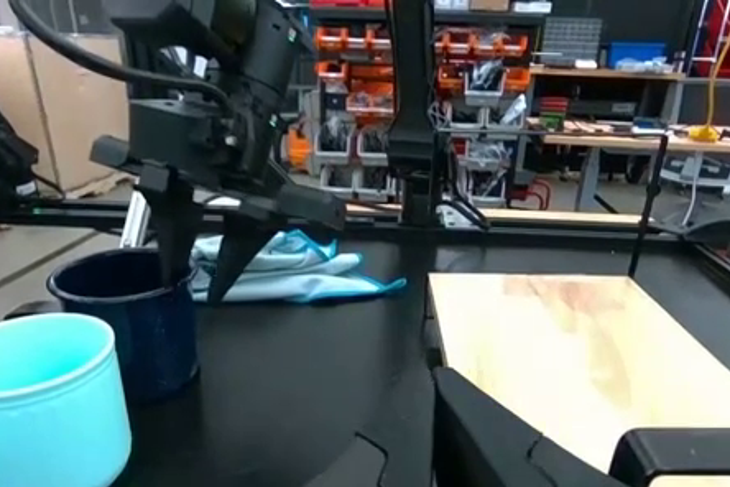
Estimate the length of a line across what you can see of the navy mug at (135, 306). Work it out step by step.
True span ≈ 11.9 cm
Opposite edges: (98, 253), (188, 380)
Apparent span = sqrt((188 - 98)^2 + (380 - 253)^2) = 156 px
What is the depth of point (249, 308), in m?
0.54
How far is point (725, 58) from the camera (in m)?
3.47
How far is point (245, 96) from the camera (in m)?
0.35
